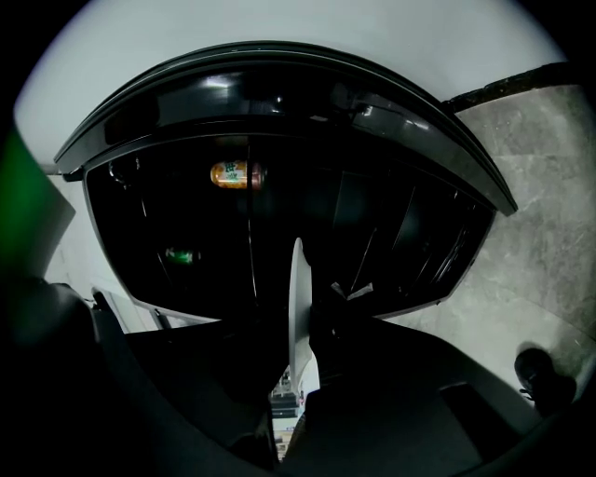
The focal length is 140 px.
Tell me how far into the scene the orange can at 236,174 sits, measured from the camera. (in centimeters)
27.2
Which lies at the greater depth: pixel 176,264 or pixel 206,318?
pixel 176,264
quick q: pixel 401,241 under 60 centimeters from the cam?
yes
Which sits further from the lens, pixel 363,288 or pixel 421,323?
pixel 421,323
